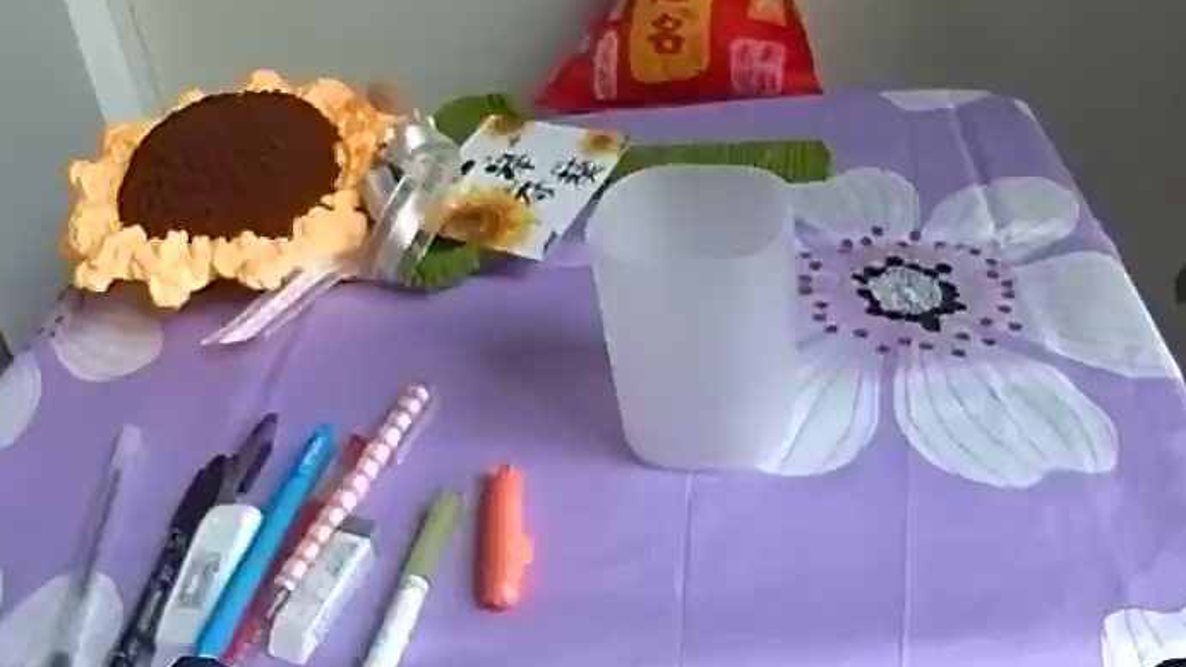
(1) I'd like to know the width of the translucent pen cup. In cm, please. Leave out the unit.
Solution: 6.7
(2) Taking depth into account, what's the distance between the translucent pen cup at column 694, row 376 and the crocheted sunflower at column 189, row 199 in cm? Leave out the unit.
Solution: 30.1
(3) How far back from the lens is the crocheted sunflower in cm? Leave out the unit.
Solution: 49.5
(4) What's the real length of the translucent pen cup, longest dimension in cm? Leave out the unit.
Solution: 11.4
